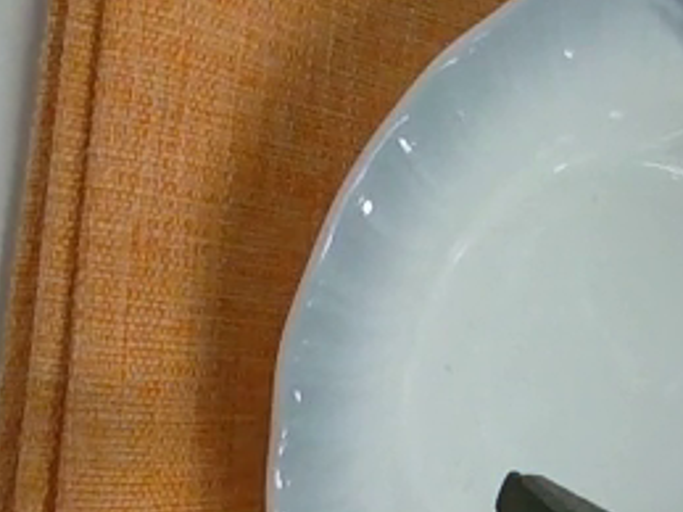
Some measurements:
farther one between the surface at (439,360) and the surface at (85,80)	the surface at (439,360)
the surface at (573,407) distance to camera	27cm
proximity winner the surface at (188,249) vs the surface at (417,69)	the surface at (188,249)
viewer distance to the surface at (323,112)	23cm
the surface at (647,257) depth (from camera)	27cm
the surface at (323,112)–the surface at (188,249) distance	4cm
